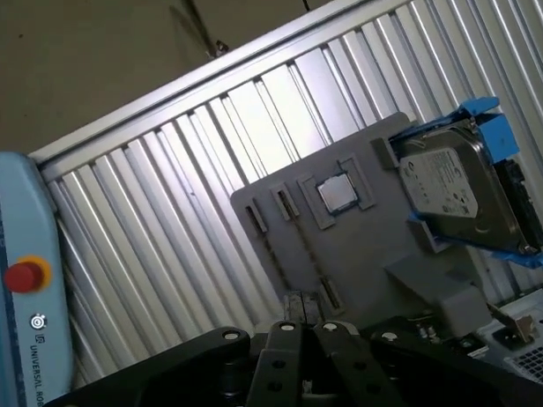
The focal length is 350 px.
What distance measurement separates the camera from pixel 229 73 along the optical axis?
1.209 feet

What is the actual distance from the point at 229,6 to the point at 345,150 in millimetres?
935

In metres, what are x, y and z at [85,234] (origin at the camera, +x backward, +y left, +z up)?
(-0.378, 0.203, -0.034)

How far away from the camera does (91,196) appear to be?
1.234ft

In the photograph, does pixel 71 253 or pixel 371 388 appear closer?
pixel 371 388

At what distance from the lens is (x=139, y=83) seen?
1114mm

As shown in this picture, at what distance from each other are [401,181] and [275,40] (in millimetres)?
196

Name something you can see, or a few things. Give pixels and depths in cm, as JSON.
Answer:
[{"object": "grey holder plate", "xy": [372, 257], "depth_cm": 37.0}]

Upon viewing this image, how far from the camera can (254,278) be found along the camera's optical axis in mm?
381

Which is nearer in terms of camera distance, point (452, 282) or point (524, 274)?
point (452, 282)

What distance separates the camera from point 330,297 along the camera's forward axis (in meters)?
0.361

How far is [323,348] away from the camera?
0.099 meters

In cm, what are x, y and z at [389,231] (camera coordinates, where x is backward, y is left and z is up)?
(-36.8, -12.5, -3.0)

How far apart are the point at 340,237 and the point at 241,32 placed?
932 mm

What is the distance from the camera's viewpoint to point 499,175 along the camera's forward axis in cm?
22.2

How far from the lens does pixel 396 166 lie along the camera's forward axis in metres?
0.329

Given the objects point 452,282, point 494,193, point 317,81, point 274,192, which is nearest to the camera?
point 494,193

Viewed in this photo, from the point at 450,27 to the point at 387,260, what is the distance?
25.5cm
